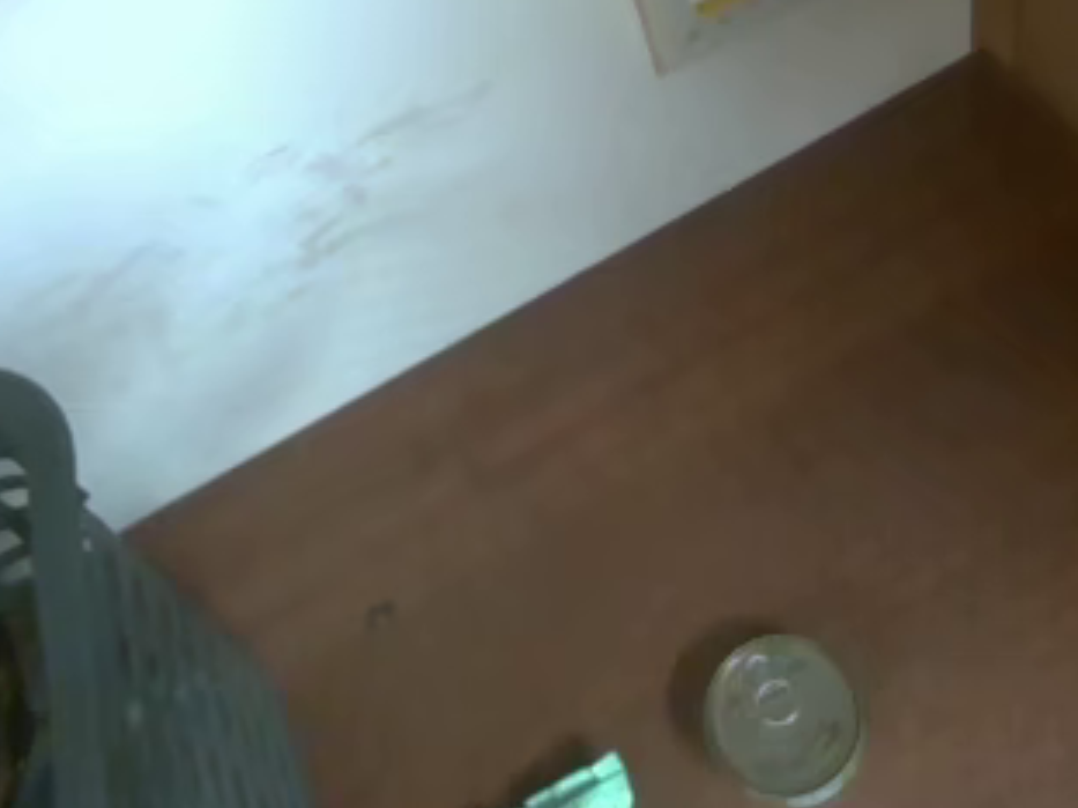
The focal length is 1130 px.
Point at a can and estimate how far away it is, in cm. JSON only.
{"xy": [785, 723], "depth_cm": 53.3}
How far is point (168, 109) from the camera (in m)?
0.53
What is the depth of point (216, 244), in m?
0.60
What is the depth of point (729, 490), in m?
0.64
